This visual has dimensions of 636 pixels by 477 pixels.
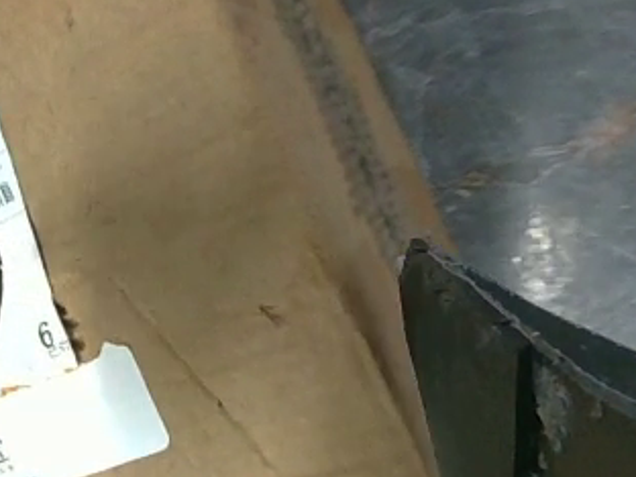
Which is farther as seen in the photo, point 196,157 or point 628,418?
point 196,157

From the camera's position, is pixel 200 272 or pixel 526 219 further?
pixel 526 219

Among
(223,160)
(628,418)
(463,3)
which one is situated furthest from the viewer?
(463,3)

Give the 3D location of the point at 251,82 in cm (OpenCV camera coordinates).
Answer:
(-1.2, -2.9, 14.5)

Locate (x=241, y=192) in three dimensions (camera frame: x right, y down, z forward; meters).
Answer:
(-0.014, -0.009, 0.148)

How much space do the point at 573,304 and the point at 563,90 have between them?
7.3cm

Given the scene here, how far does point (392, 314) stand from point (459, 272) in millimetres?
41

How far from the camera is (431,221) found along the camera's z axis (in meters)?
0.282

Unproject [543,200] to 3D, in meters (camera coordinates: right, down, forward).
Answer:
(0.076, -0.014, 0.284)

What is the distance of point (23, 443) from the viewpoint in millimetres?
167

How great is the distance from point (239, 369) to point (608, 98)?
17.9 centimetres

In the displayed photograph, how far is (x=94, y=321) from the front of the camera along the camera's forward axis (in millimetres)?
159

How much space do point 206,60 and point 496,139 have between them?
0.161m

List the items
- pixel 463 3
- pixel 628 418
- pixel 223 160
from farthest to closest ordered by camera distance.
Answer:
1. pixel 463 3
2. pixel 223 160
3. pixel 628 418

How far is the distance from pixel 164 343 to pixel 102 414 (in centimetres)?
2.1

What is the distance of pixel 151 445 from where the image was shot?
16.2 centimetres

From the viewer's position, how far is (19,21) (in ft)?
0.487

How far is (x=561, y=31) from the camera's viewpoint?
27.4cm

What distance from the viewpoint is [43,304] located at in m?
0.160

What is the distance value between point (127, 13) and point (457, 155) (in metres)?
0.165

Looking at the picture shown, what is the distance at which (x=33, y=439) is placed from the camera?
0.167 m

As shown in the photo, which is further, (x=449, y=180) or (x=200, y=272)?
(x=449, y=180)

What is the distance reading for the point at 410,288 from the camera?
14.9cm
